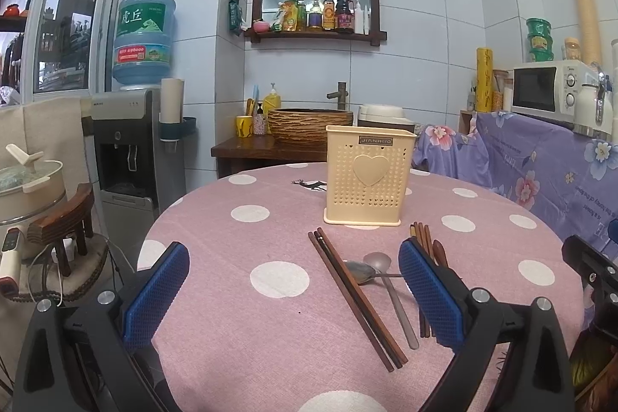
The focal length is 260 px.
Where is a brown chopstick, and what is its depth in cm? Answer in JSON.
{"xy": [322, 253], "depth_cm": 33.7}
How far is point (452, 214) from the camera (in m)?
0.442
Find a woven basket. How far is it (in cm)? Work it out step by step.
Location: (303, 126)
Opposite edges: (309, 144), (310, 108)
Size in the image = sqrt((310 - 309)^2 + (144 - 108)^2) = 36 px
Actual size ≈ 14.1 cm
Depth = focal length * actual size / size in the image = 260 * 14.1 / 36 = 101.8 cm
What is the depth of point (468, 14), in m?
1.138
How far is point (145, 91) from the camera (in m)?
0.787
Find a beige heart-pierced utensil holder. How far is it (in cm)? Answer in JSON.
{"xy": [367, 161], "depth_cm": 38.8}
